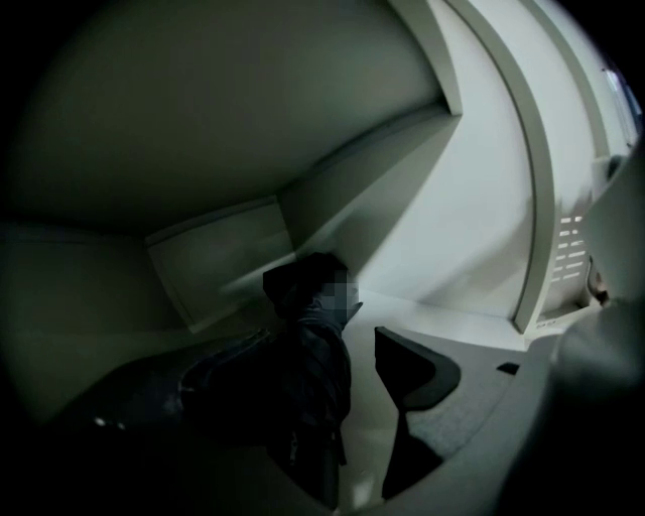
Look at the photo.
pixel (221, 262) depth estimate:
27.5 centimetres.
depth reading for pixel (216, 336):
22.7 centimetres.
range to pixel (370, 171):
15.8 centimetres.
